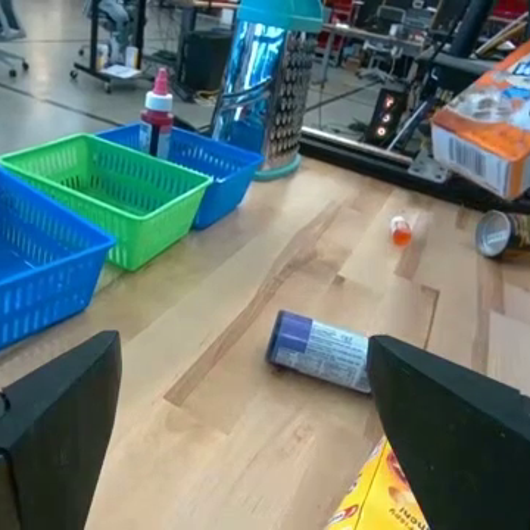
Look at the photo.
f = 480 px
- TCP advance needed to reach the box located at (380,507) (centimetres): 7.3
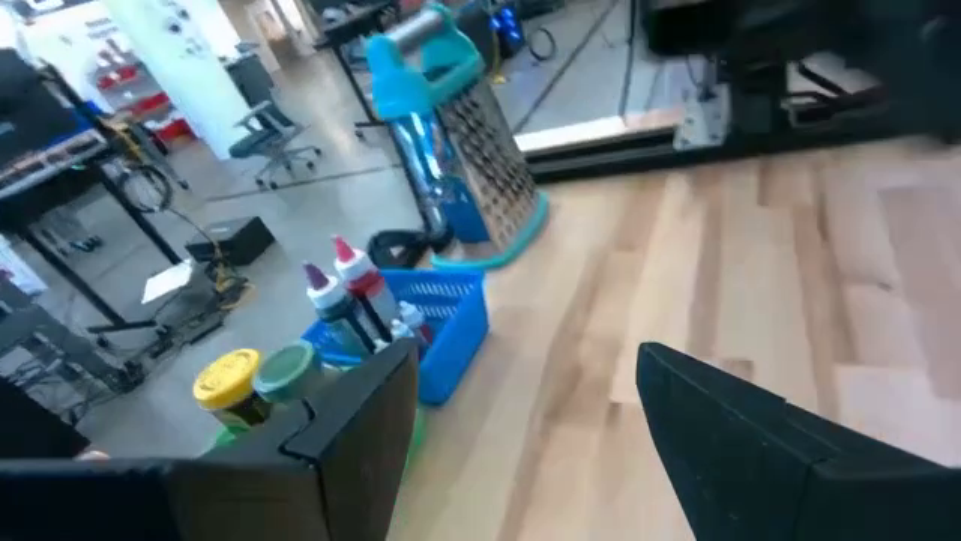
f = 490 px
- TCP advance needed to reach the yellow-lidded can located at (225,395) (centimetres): 17.5
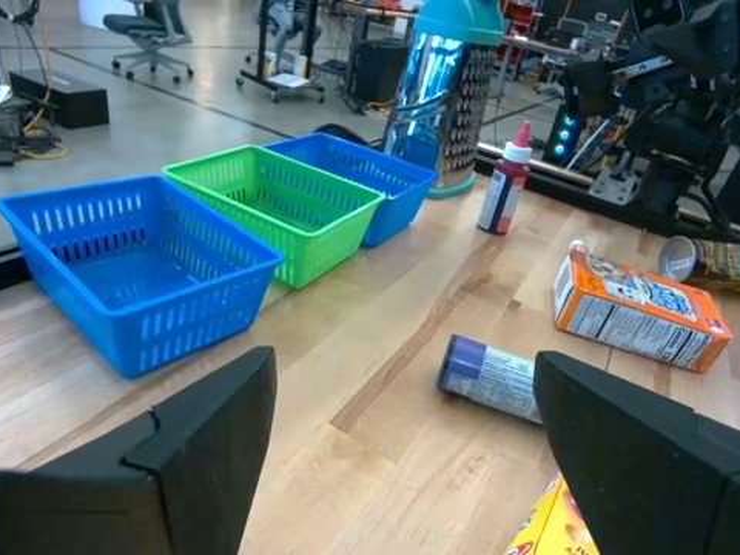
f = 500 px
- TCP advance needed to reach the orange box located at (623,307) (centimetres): 29.9
